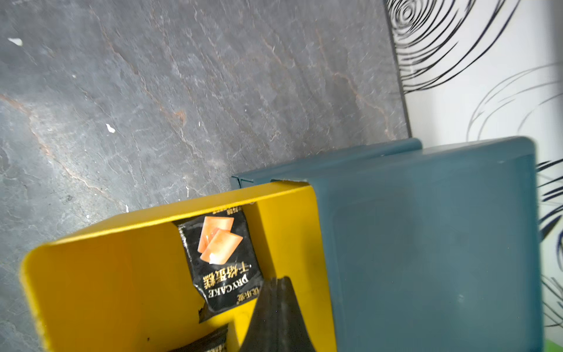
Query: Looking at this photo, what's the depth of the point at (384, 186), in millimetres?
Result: 110 millimetres.
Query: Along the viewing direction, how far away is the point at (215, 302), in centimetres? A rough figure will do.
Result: 14 centimetres.
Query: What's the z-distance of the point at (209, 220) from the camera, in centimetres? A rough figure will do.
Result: 13 centimetres.
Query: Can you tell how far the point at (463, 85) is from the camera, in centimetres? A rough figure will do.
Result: 37 centimetres.
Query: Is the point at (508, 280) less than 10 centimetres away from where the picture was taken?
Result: No.
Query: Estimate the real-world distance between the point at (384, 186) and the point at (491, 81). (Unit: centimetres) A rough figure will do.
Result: 41 centimetres.
